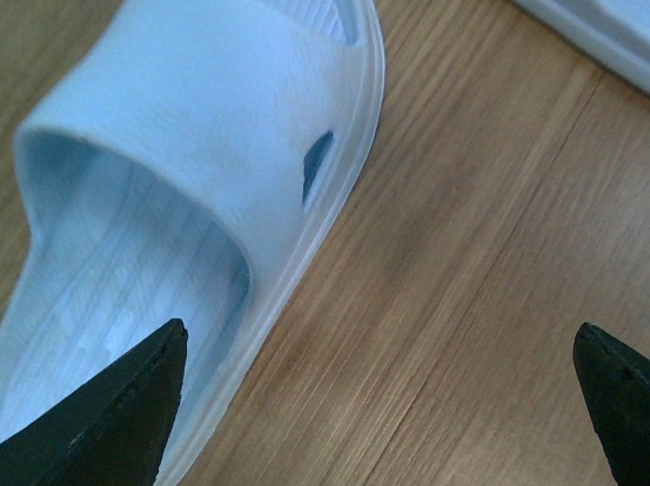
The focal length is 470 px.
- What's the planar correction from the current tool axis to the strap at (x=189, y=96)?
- 4.9 centimetres to the left, 3.8 centimetres up
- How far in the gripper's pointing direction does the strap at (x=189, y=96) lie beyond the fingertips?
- ~5.2 centimetres
